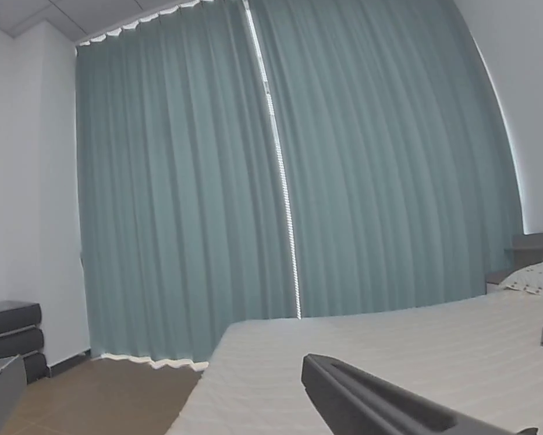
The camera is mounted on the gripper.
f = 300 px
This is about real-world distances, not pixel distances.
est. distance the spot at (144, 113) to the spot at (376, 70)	69 inches
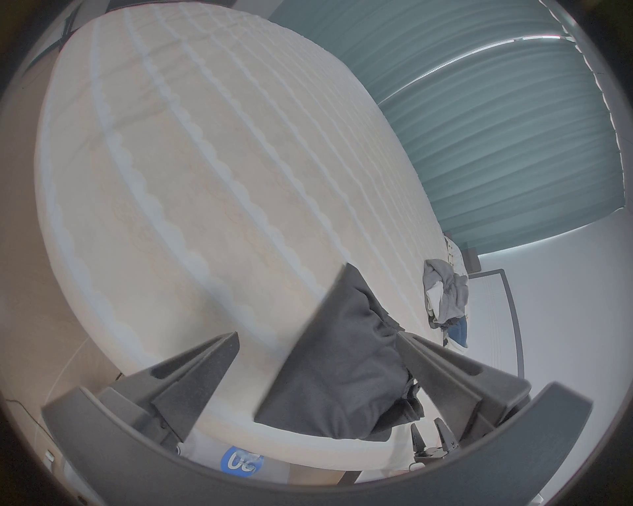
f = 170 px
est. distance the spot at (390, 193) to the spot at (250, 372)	20 inches
